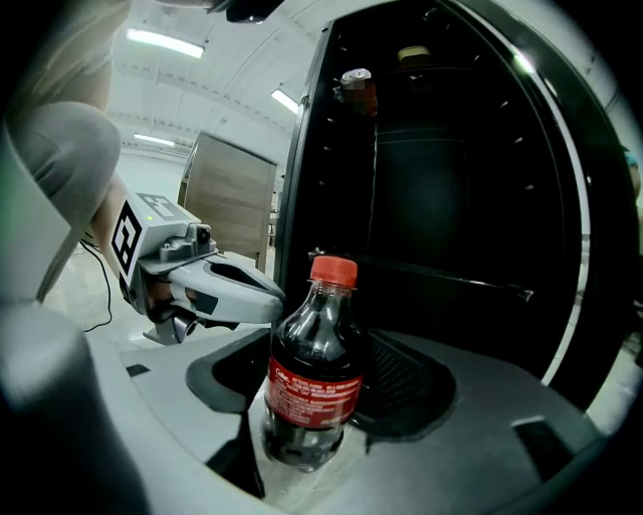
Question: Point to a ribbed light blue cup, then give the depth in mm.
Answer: I can't see the ribbed light blue cup here.

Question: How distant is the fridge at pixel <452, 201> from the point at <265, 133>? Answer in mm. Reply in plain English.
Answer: I get 4382 mm.

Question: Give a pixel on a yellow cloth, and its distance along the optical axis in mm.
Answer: This image doesn't seem to have a yellow cloth in it.

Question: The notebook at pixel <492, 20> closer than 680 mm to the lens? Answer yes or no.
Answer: I can't see the notebook here.

